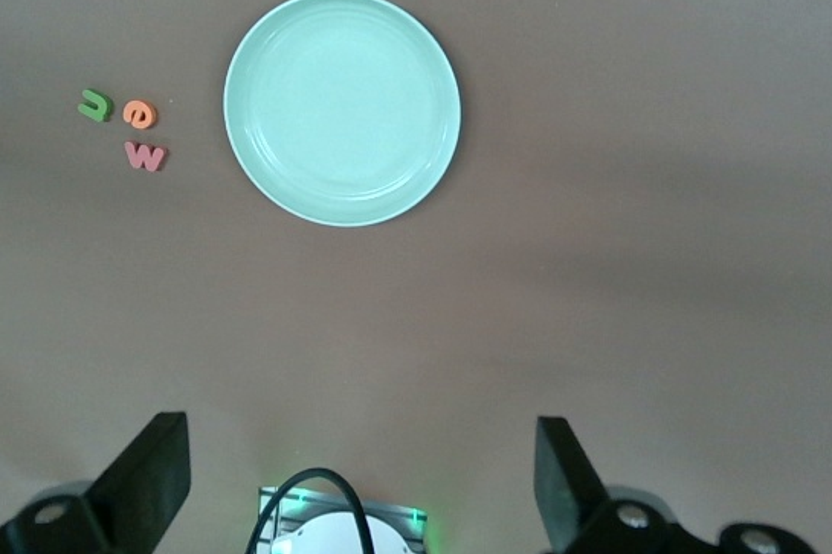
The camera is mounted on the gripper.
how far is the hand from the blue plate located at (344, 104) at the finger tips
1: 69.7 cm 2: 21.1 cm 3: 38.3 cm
3
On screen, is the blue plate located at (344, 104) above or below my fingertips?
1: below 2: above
2
